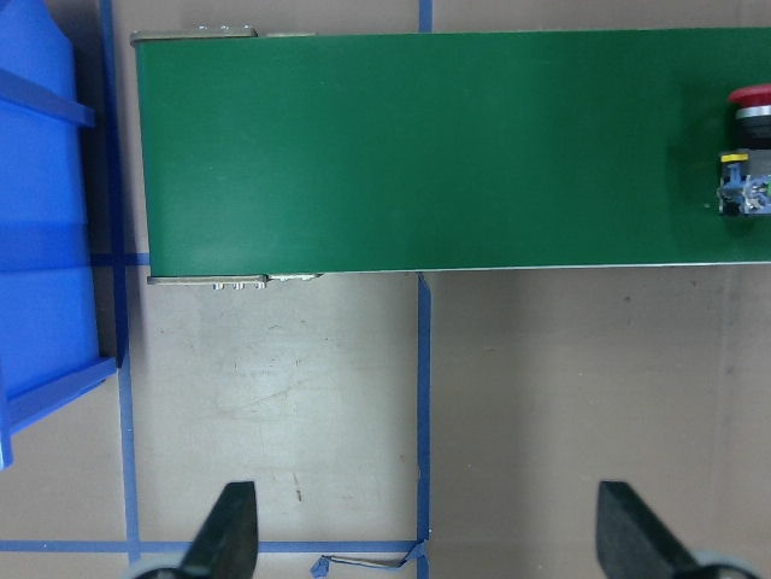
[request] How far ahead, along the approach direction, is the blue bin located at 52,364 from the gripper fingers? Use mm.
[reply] 215 mm
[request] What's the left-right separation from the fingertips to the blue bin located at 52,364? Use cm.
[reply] Left 24.2 cm
